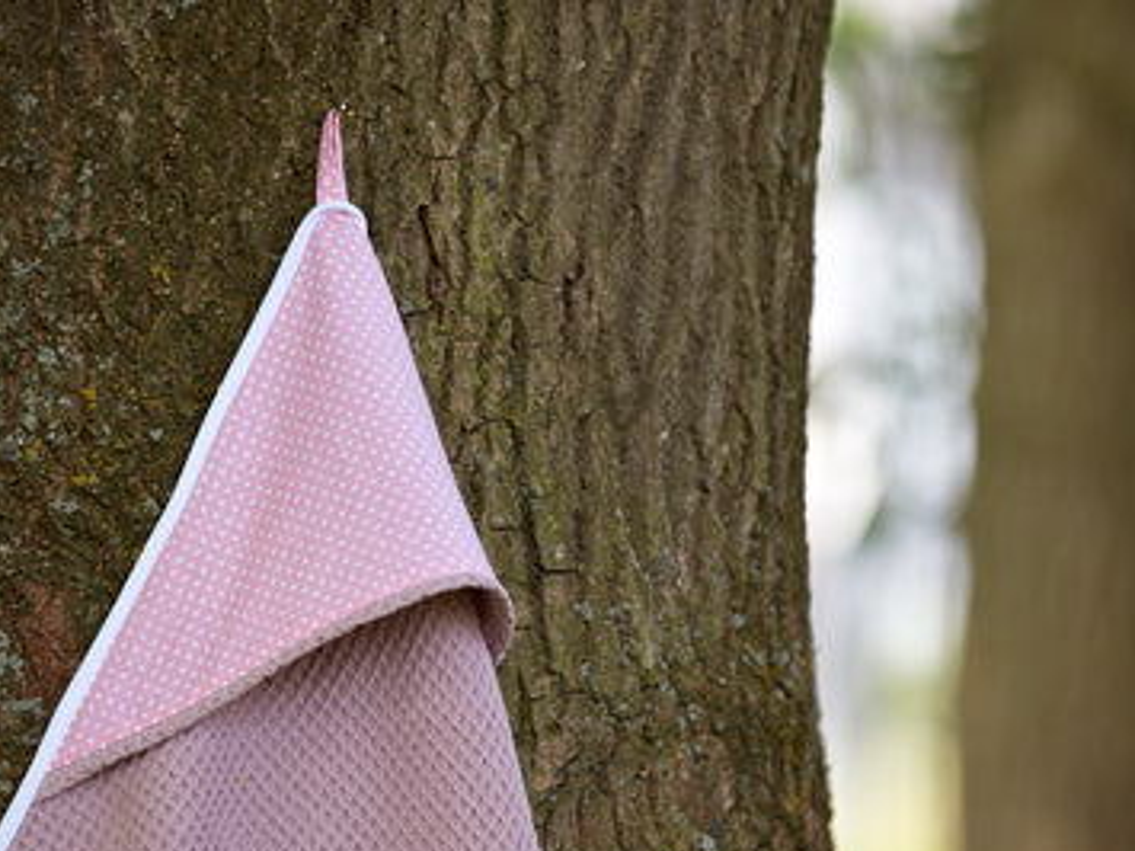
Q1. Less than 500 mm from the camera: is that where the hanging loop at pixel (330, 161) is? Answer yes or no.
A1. no

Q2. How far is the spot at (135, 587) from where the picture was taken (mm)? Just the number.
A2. 1008

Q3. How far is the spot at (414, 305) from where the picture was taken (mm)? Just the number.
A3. 1064

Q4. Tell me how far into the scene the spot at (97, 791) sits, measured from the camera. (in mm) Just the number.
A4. 1005

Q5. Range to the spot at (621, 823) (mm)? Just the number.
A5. 1089

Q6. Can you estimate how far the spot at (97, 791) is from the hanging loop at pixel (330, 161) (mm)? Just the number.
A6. 297

